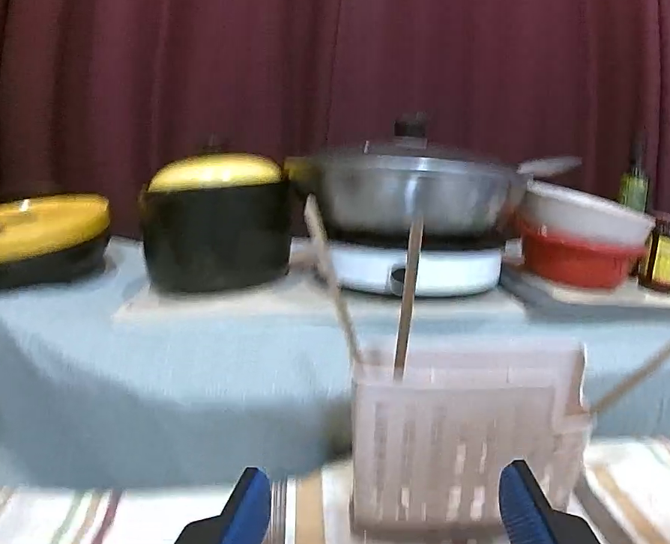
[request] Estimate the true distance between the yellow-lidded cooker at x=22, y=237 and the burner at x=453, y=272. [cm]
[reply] 55.0 centimetres.
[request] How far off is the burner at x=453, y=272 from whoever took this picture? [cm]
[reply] 51.6 centimetres.
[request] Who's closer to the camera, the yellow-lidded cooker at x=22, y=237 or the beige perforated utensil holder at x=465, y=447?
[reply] The beige perforated utensil holder.
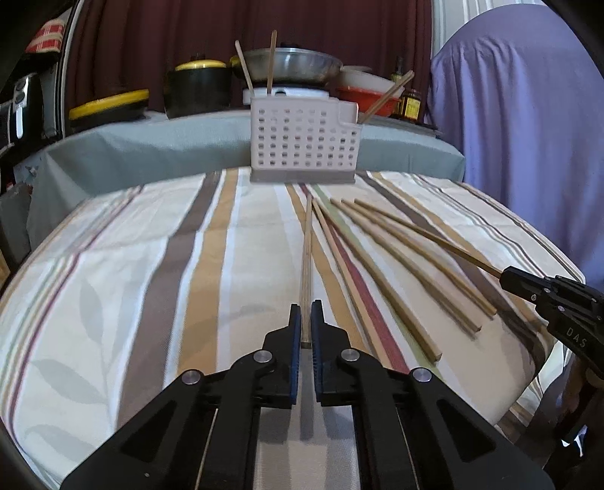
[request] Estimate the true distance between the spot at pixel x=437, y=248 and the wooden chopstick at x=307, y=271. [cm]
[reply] 15.8 centimetres.
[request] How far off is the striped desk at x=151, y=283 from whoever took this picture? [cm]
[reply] 15.8 centimetres.
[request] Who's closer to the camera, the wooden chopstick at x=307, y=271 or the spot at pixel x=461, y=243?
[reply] The wooden chopstick at x=307, y=271.
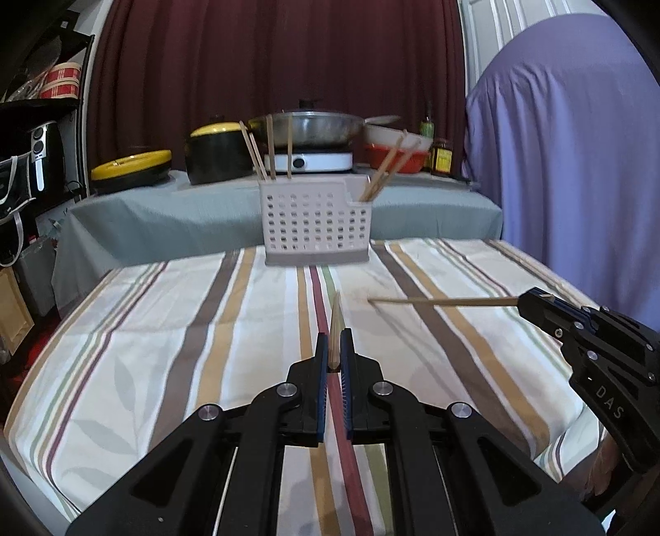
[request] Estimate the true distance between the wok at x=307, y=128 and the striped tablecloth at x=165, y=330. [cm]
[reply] 51.2 centimetres.
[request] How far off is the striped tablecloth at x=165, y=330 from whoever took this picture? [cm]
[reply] 26.3 centimetres.
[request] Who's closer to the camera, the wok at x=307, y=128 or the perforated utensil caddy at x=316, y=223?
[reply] The perforated utensil caddy.
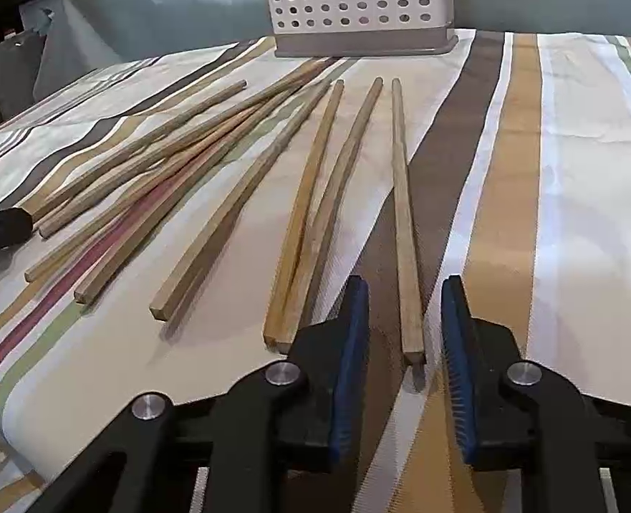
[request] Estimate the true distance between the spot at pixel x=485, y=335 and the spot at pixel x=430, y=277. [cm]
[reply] 6.0 centimetres.
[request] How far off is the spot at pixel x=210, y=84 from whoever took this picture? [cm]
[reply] 38.8 centimetres.
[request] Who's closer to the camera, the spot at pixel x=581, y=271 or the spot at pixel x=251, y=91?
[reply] The spot at pixel x=581, y=271.
